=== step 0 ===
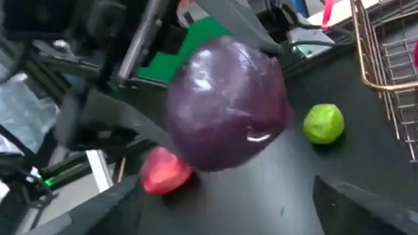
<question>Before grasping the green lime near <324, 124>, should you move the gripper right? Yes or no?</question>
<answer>yes</answer>
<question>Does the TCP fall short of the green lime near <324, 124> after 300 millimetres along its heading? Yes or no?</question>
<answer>no</answer>
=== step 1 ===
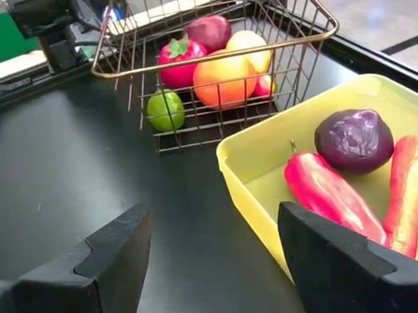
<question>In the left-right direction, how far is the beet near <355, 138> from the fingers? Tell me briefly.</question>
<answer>130 millimetres right, more or less.</answer>
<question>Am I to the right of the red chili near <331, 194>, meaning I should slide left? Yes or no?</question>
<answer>no</answer>
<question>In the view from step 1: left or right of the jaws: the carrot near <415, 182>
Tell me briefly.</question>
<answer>Looks like right.</answer>
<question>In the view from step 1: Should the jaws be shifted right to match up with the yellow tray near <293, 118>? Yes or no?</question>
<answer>yes</answer>
